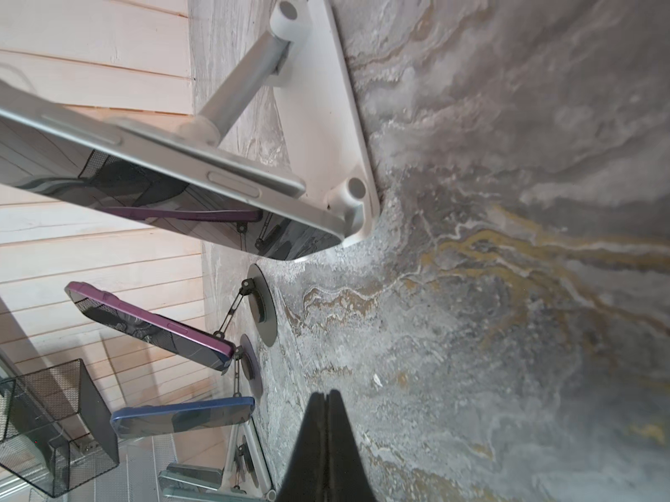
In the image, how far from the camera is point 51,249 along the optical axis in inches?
17.86

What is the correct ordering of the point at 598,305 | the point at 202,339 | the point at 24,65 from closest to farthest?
the point at 598,305
the point at 202,339
the point at 24,65

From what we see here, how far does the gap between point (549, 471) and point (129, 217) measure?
0.165 meters

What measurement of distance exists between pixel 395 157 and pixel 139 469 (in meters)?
1.044

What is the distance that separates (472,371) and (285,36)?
0.520ft

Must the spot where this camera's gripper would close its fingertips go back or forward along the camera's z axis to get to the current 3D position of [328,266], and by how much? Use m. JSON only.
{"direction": "forward", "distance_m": 0.081}

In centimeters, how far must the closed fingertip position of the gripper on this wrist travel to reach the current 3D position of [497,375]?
6.1

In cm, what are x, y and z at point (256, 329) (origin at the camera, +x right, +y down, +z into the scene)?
(-9.4, 8.7, 33.1)

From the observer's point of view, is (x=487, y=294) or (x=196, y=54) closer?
(x=487, y=294)

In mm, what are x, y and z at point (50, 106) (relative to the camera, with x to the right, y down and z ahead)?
(-72, -35, 68)

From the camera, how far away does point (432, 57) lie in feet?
0.317

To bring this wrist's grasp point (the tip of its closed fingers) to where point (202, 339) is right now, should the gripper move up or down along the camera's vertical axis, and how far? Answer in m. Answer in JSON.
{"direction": "down", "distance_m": 0.023}

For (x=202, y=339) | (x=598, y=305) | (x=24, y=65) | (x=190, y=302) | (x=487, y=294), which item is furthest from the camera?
(x=190, y=302)

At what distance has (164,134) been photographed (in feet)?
0.277

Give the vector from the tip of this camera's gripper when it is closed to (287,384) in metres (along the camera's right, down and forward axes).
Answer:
(-0.043, 0.075, 0.185)

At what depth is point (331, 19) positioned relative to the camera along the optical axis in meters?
0.124

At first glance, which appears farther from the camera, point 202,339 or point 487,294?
point 202,339

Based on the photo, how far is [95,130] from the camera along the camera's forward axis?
7.2 cm

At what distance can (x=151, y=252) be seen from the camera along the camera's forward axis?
0.550 m

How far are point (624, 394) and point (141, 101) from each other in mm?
531

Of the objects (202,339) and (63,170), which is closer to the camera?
(63,170)

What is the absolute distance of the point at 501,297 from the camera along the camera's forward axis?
3.67 inches

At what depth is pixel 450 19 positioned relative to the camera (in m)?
0.090

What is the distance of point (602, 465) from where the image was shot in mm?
79

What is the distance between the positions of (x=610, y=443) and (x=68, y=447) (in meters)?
1.063

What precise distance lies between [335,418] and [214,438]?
1.089m

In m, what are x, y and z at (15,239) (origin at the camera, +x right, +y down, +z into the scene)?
(-0.503, -0.017, 0.419)
